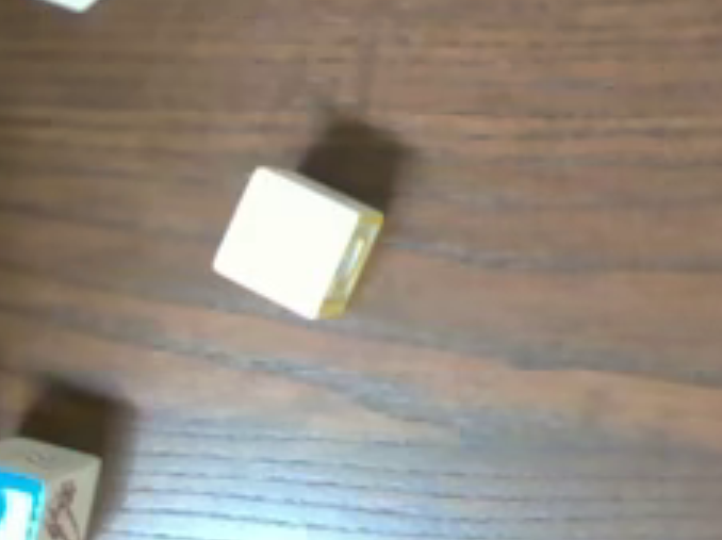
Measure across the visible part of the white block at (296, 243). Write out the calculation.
Actual size ≈ 3.2 cm
Edges: (272, 299), (323, 185)
Size in pixels = √((323 - 272)² + (299 - 185)²) = 125 px
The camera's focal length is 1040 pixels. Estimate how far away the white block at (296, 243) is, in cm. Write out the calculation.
Distance from the camera = focal length × actual size / size in pixels = 1040 × 3.2 / 125 = 26.6 cm
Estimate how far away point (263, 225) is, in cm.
26.5
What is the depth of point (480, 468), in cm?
27.8
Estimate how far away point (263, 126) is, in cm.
30.0
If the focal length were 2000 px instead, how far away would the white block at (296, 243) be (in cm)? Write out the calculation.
Distance from the camera = focal length × actual size / size in pixels = 2000 × 3.2 / 125 = 51.2 cm
